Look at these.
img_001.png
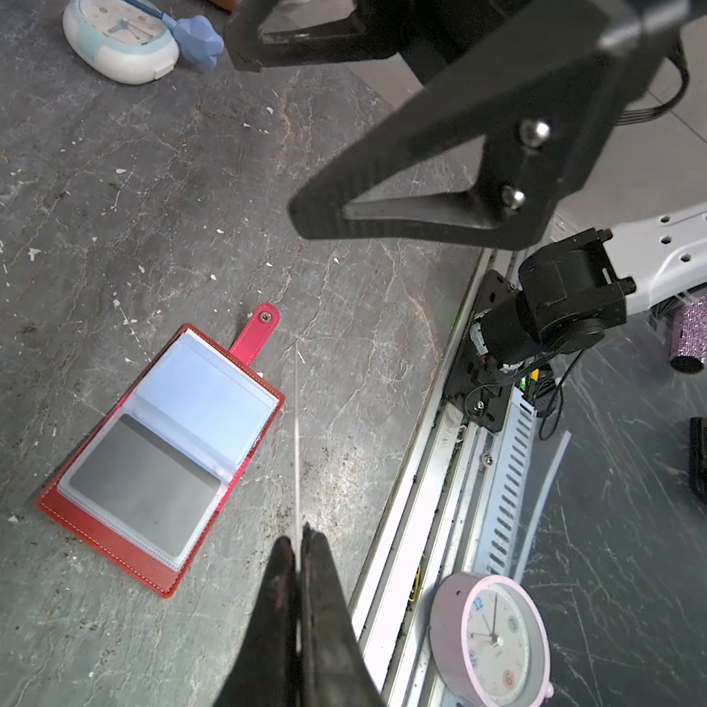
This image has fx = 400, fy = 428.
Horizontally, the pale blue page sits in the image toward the left.
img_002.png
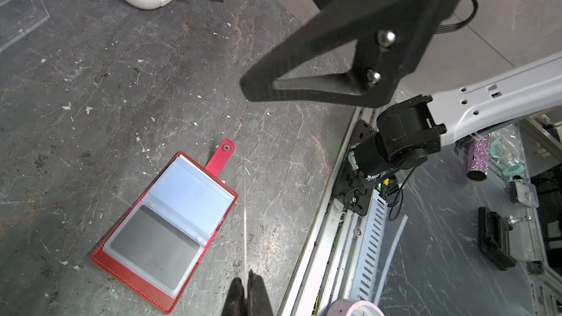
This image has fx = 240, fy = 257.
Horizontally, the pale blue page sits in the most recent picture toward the left.
